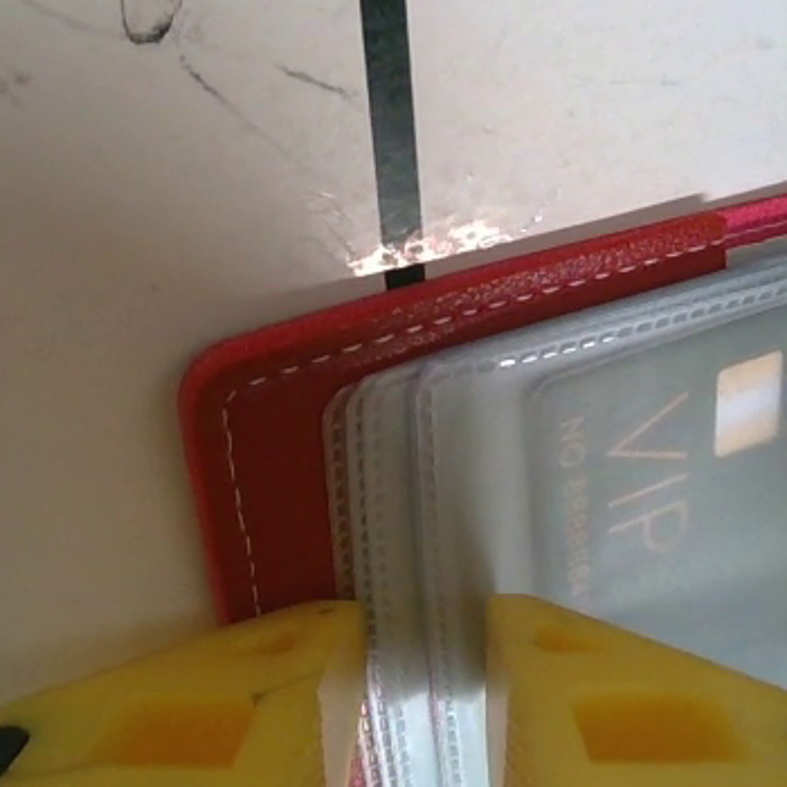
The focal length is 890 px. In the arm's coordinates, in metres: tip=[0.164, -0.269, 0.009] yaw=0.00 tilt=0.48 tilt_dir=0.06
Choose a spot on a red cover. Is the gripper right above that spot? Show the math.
Red cover: at (275, 444)
Going straight down, the gripper lands at: (414, 635)
Gap right in the picture ≈ -0.013 m
Gap up in the picture ≈ 0.027 m
Picture right, in the arm's axes = (cos(yaw), sin(yaw)) = (cos(0.00), sin(0.00)) = (1.000, 0.000)
Picture up, in the arm's axes = (-sin(yaw), cos(yaw)) = (0.000, 1.000)
Move = gap right × picture right + gap up × picture up = -0.013 × (1.000, 0.000) + 0.027 × (0.000, 1.000) = (-0.013, 0.027) m
New position = tip + move = (0.164, -0.269) + (-0.013, 0.027) = (0.151, -0.242) m
Distance to move = √((-0.013)² + 0.027²) = 0.030 m
Lined up (within 0.02 m)? 0.030 ≥ 0.02, so no
